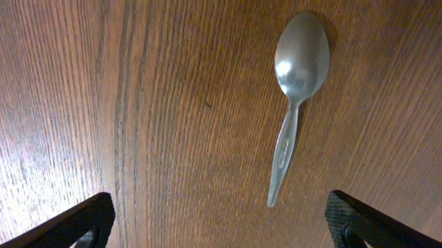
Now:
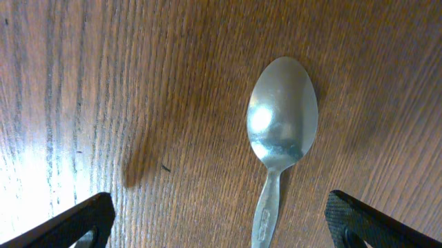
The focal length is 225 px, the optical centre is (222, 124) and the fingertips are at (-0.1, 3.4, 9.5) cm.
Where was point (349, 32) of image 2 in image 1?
out of view
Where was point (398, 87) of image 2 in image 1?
[393, 39]
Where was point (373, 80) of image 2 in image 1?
[373, 34]
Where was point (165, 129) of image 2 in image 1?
[209, 71]
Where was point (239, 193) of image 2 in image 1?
[264, 128]
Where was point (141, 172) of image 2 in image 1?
[188, 107]
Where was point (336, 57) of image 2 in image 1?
[344, 13]
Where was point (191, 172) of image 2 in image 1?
[227, 109]
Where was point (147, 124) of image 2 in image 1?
[196, 66]
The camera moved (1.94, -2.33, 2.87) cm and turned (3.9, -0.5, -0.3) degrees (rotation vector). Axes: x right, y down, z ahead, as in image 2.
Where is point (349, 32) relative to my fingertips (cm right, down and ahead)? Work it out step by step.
Match in image 1: out of view, so can't triangulate
Depth ~ 9.4 cm
Right of the camera = (x - centre x) * depth / focal length = (349 - 222) * 9.4 / 225 = 5.3 cm
Down from the camera = (y - centre y) * depth / focal length = (32 - 124) * 9.4 / 225 = -3.8 cm
Offset = (right, down, depth) - fingertips = (5.3, -3.8, 9.4) - (-0.1, 3.4, 9.5) = (5.4, -7.2, -0.1) cm
Between the fingers? no
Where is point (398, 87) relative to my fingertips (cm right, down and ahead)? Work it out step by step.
Match in image 1: (393, 39)
Lens distortion: small
Corrected for the turn = (393, 39) rotated by (-3.9, 0.5, 0.3) degrees = (393, 56)
Parallax in y = 56 - 87 = -31 px
Pixels from centre = 56 - 124 = -68 px
Depth = (focal length * move down - pixels from centre * move ahead) / parallax = (225 * (-2.33) - (-68) * 2.87) / (-31) = (-524.25 - (-195.16)) / (-31) = -329.09 / (-31) = 10.6 cm
Right of the camera = (x - centre x) * depth / focal length = (398 - 222) * 10.6 / 225 = 8.3 cm
Down from the camera = (y - centre y) * depth / focal length = (87 - 124) * 10.6 / 225 = -1.7 cm
Offset = (right, down, depth) - fingertips = (8.3, -1.7, 10.6) - (-0.1, 3.4, 9.5) = (8.4, -5.1, 1.1) cm
Between the fingers? no
